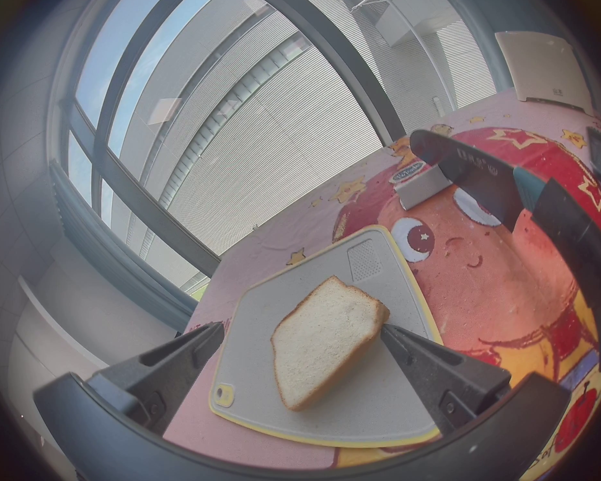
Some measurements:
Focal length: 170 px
The small white block near (422,185) is how far from the camera? (Unit: millimetres) Tell me briefly. I'd estimate 159 mm.
how far away is pixel (331,385) from the camera in this shot
(Unit: millimetres) Tell me briefly. It's about 93 mm away.
hey which is further back, pixel (219,302) or pixel (380,279)
Tell me briefly. Looks like pixel (219,302).
